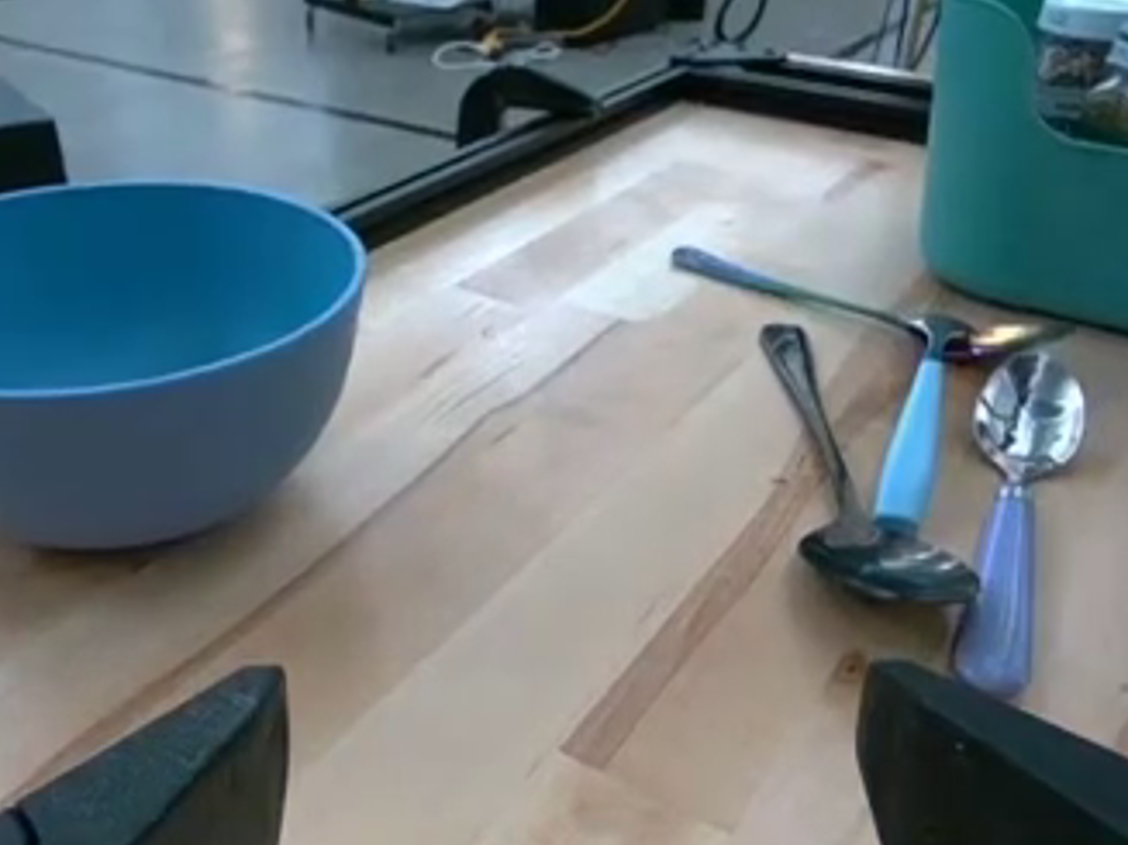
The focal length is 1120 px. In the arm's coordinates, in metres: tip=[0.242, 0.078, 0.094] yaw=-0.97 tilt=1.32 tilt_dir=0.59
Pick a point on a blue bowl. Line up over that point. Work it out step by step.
Blue bowl: pixel (81, 343)
Going straight down, the gripper lands: below the picture
Error right in the picture ≈ -0.142 m
Error up in the picture ≈ 0.260 m
Picture right, in the arm's axes = (cos(yaw), sin(yaw)) = (cos(-0.97), sin(-0.97)) = (0.565, -0.825)
Picture up, in the arm's axes = (-sin(yaw), cos(yaw)) = (0.825, 0.565)
Move = error right × picture right + error up × picture up = -0.142 × (0.565, -0.825) + 0.260 × (0.825, 0.565) = (0.134, 0.264) m
Goal = tip + move = (0.242, 0.078) + (0.134, 0.264) = (0.376, 0.342) m
Distance to move = √(0.134² + 0.264²) = 0.296 m
Lined up to begin with (within 0.02 m)? 0.296 ≥ 0.02, so no
